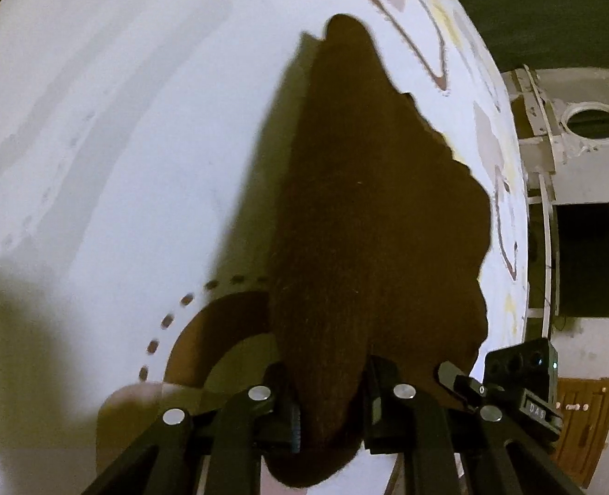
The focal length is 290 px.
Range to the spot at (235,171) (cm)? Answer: 12.5 cm
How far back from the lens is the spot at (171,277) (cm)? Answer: 10.4 cm
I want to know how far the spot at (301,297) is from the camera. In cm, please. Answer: 9.4 cm
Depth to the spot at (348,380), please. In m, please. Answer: 0.084 m
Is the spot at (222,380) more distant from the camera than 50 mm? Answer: yes
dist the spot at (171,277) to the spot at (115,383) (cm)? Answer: 5.0 cm
